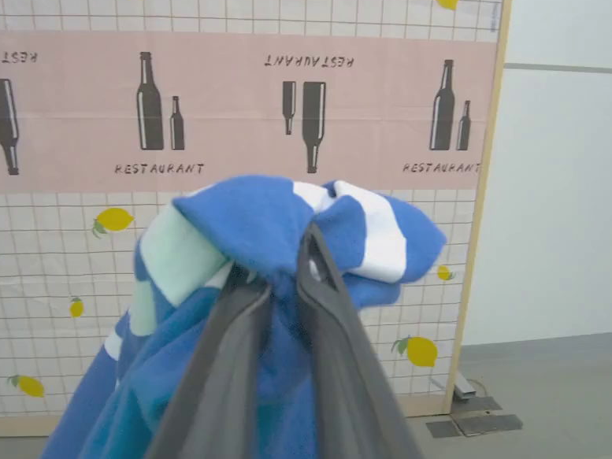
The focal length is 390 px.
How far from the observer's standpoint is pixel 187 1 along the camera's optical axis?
0.651 meters

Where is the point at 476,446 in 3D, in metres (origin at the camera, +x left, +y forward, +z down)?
(-0.408, 0.981, 0.524)

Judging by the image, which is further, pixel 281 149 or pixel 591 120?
pixel 591 120

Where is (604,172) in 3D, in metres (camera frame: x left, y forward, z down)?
(-0.855, 1.153, -0.166)

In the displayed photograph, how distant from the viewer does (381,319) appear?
3.098 ft

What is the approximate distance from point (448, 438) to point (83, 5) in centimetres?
124.0

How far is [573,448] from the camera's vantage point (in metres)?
0.987

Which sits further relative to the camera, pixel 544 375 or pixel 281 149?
pixel 544 375

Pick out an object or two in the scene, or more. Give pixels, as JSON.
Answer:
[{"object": "bunched blue jersey", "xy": [249, 214]}]

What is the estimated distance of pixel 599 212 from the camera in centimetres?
119.5

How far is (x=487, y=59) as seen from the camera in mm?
798

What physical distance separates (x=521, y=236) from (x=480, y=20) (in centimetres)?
65.3

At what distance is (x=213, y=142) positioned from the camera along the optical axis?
738 millimetres

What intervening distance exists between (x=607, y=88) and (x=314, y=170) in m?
0.886

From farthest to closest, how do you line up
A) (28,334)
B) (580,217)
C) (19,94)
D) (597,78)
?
(580,217) → (597,78) → (28,334) → (19,94)

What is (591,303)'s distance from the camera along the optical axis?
1.301m

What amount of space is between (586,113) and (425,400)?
88.6 cm

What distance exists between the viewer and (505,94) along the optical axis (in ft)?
3.342
